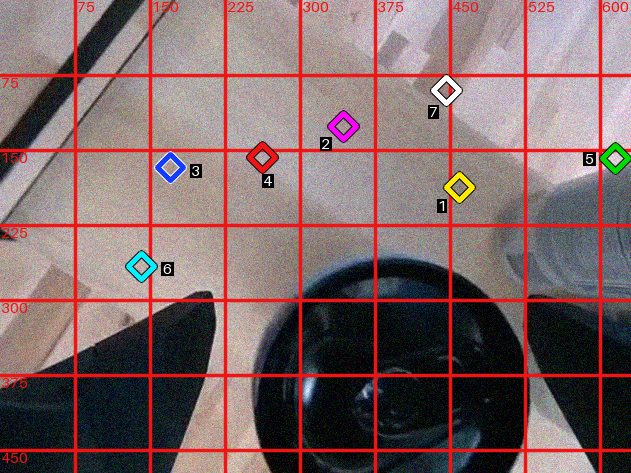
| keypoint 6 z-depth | 23.6 cm |
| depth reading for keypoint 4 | 24.2 cm |
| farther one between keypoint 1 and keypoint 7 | Keypoint 7 |
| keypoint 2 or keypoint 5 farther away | Keypoint 5 |
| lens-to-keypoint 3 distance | 24.1 cm |
